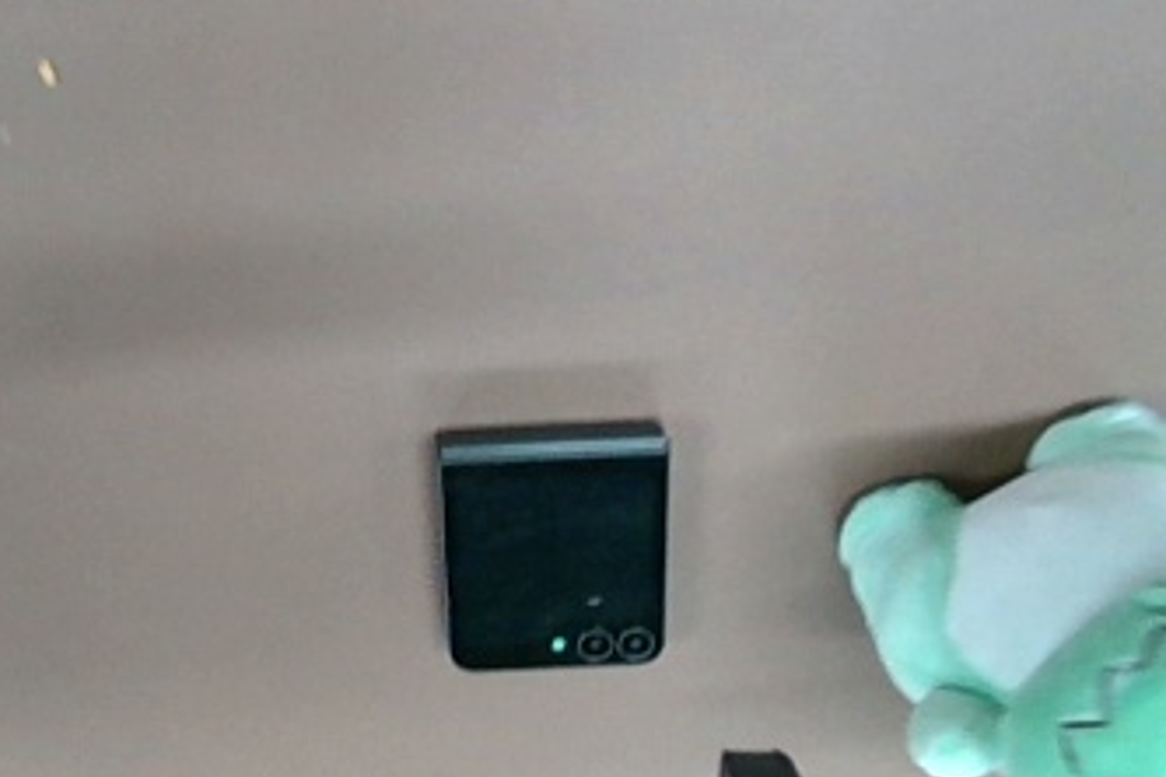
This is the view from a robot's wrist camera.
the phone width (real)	2.8 in
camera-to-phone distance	16.7 in
